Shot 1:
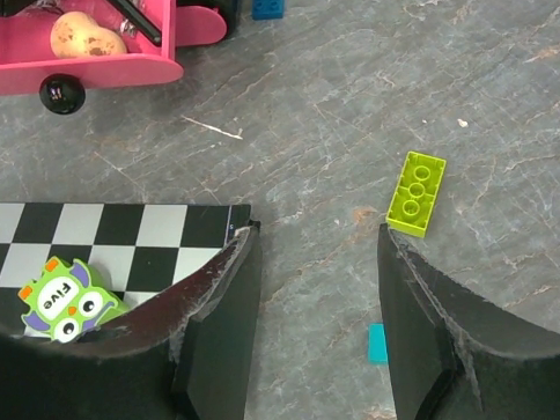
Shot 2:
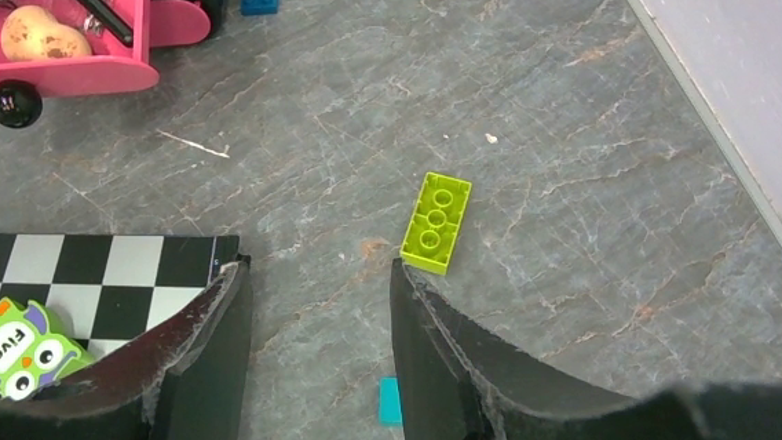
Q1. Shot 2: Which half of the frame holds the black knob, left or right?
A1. left

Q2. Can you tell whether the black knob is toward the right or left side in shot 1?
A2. left

